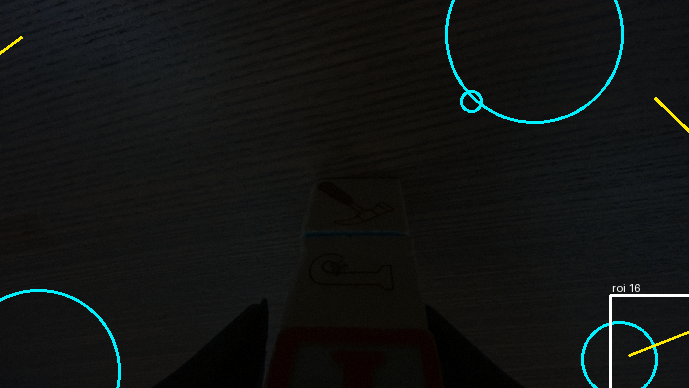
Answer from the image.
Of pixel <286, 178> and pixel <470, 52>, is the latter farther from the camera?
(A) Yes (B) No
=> B
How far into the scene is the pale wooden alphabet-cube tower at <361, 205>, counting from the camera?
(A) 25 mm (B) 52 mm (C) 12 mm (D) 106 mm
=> D
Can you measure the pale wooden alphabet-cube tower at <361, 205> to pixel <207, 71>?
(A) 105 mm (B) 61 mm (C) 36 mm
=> B
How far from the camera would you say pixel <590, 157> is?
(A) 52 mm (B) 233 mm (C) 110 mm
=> C
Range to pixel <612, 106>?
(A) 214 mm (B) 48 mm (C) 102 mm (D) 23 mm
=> C
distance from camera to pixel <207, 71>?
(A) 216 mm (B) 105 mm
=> B
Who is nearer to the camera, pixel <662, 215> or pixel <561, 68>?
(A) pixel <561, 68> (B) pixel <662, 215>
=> A
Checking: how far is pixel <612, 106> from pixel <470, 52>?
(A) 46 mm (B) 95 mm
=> A
